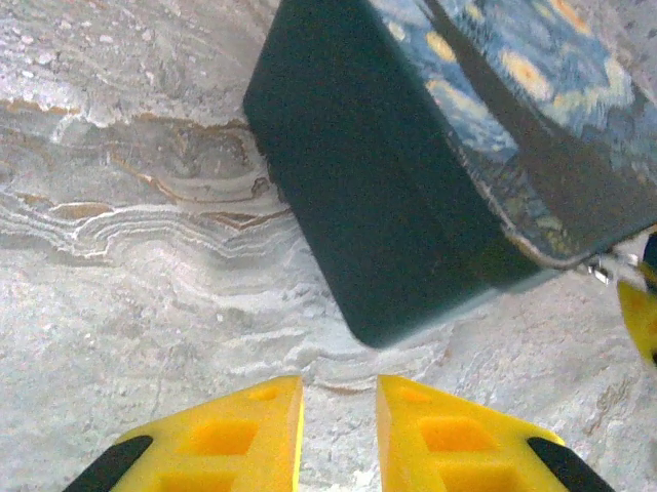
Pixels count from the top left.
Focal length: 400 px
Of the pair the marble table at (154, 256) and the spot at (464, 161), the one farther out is the marble table at (154, 256).
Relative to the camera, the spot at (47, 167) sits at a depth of 13 centimetres.
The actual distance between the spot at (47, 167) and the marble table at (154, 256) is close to 4 centimetres.
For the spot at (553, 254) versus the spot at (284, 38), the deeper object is the spot at (284, 38).
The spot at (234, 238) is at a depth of 16 centimetres.
